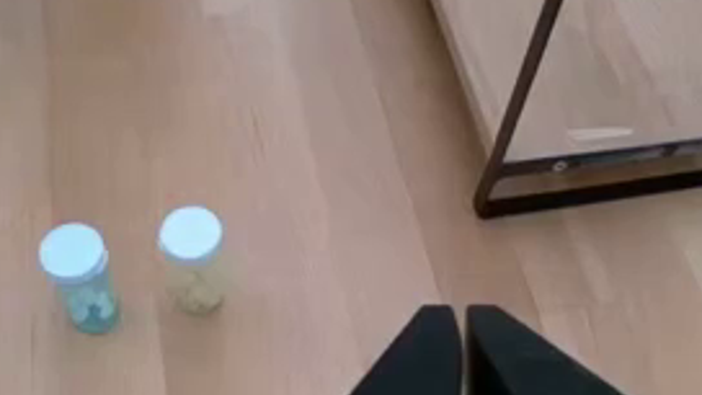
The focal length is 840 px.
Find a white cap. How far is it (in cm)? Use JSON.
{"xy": [70, 246], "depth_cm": 35.3}
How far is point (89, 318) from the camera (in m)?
0.386
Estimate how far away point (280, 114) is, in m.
0.482
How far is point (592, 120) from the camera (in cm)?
44.5
